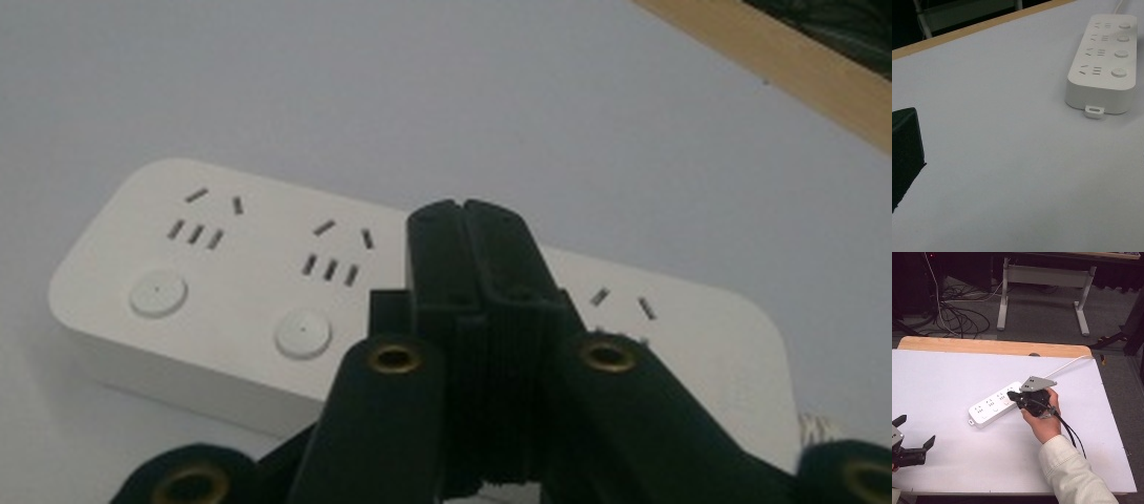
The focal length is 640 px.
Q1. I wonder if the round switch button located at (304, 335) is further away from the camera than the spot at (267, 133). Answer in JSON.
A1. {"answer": false}

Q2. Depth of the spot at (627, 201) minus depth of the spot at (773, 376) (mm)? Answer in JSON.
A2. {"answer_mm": 79}

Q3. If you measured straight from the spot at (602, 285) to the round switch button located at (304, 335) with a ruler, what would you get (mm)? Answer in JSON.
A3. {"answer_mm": 87}

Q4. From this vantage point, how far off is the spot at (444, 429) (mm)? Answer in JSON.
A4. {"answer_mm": 66}

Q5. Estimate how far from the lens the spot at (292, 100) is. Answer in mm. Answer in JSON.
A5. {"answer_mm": 271}

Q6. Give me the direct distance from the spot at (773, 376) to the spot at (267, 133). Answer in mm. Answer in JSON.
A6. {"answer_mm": 196}

